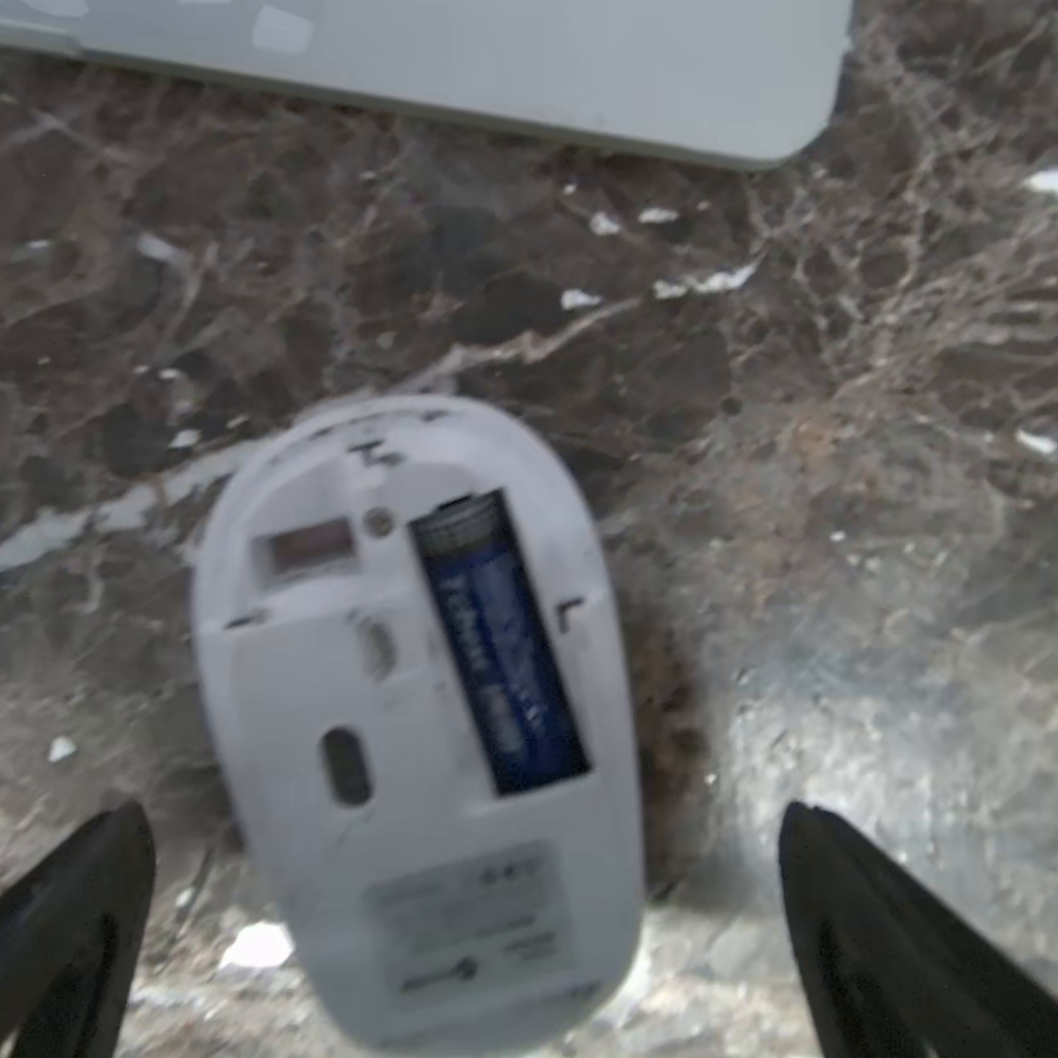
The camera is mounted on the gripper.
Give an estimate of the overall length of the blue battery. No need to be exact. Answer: approx. 4 cm
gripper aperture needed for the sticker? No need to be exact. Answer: approx. 3 cm
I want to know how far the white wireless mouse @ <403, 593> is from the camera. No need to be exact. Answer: approx. 9 cm
